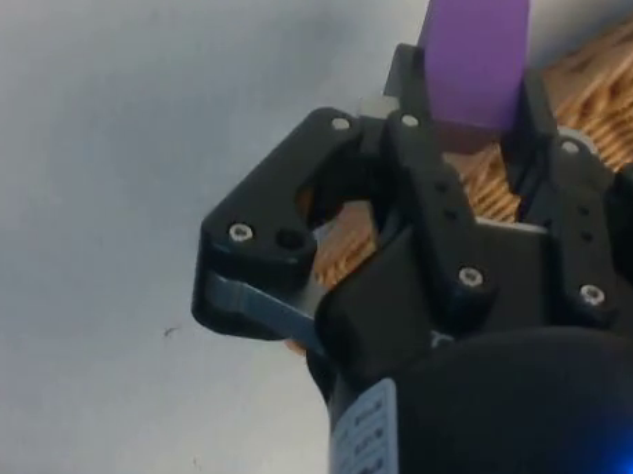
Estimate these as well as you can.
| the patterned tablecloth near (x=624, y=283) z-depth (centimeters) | Not found |
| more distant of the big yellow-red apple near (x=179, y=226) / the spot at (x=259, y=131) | Not in view |
| the spot at (x=459, y=295) z-depth (centimeters) | 13.3 |
| range to the spot at (x=273, y=345) (centimeters) | 47.4 |
| purple block in view | 1 |
